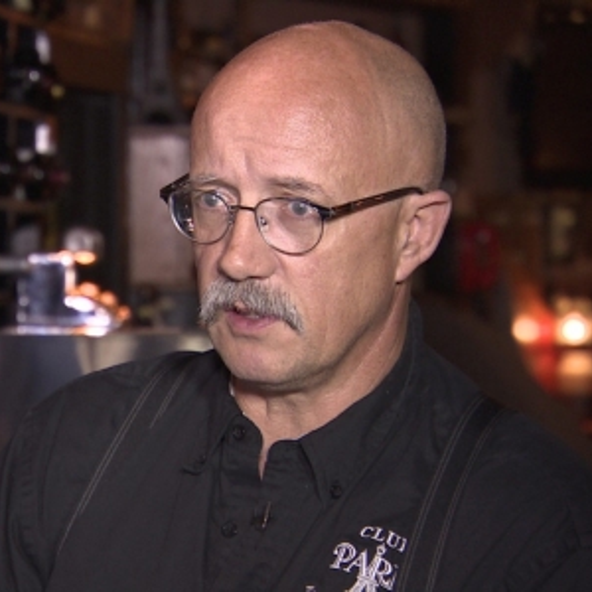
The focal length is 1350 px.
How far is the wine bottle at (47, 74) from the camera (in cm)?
352.7
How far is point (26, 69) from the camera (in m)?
3.44
